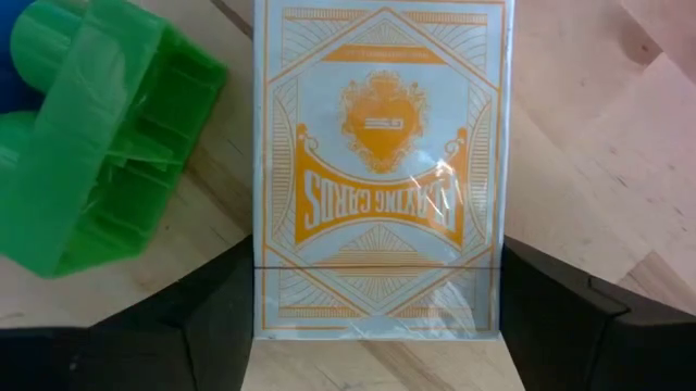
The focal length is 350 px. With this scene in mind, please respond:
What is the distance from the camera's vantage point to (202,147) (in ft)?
0.347

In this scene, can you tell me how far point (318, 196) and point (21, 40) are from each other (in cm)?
7.5

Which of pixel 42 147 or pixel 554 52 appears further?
pixel 554 52

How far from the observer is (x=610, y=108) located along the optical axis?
0.354ft

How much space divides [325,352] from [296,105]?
0.076 m

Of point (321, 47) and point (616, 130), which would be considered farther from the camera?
point (616, 130)

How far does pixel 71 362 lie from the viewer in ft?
0.125

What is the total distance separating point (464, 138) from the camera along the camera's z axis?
88 millimetres

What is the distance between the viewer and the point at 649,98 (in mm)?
108

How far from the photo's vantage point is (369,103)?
8.7 cm

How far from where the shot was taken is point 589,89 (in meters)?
0.107

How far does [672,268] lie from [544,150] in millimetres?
57

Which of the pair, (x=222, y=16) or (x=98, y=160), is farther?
(x=222, y=16)

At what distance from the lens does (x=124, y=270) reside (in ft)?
0.353

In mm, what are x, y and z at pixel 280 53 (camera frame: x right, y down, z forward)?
(-16, -34, 85)

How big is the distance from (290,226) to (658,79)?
0.119 meters

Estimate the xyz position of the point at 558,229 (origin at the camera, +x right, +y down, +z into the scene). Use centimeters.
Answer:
(6.6, 1.1, 11.0)

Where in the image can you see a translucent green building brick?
(102, 151)
